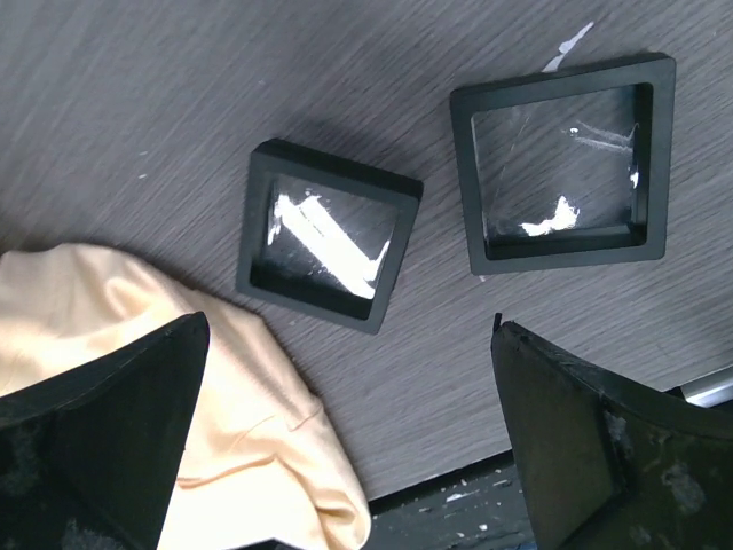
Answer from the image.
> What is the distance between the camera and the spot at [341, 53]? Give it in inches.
7.5 in.
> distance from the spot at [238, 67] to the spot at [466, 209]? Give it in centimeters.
10.9 cm.
